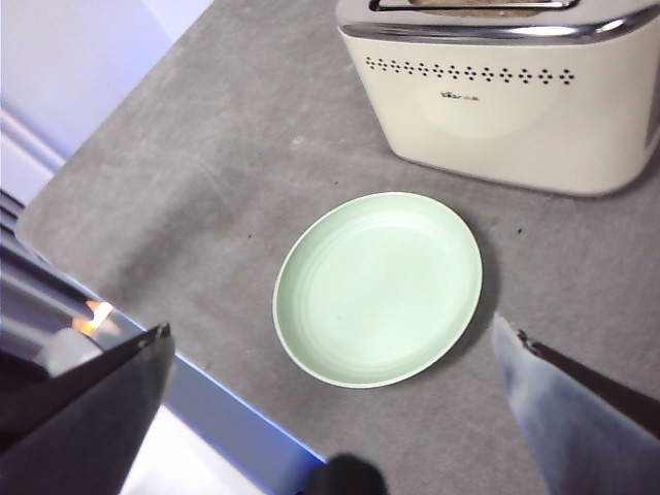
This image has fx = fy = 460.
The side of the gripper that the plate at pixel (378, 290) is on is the right.
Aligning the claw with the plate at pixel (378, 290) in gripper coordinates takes 39 mm right and 126 mm down.
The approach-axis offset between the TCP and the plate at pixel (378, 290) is 279 mm.
